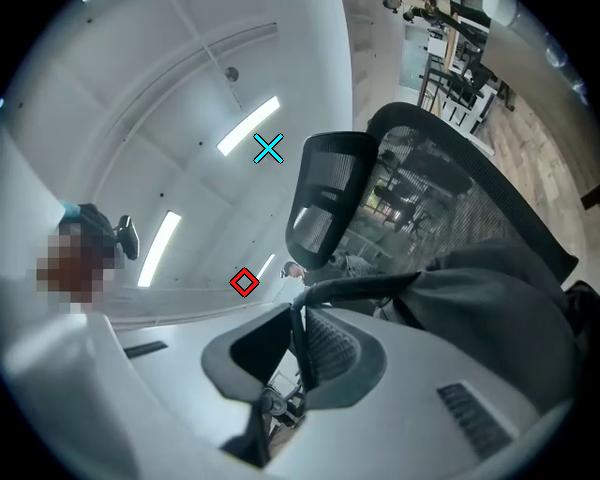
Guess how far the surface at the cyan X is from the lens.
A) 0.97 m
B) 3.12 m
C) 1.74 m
B
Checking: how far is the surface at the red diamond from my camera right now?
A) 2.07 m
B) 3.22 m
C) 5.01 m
C
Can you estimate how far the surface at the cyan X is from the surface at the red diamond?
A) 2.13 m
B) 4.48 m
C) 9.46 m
B
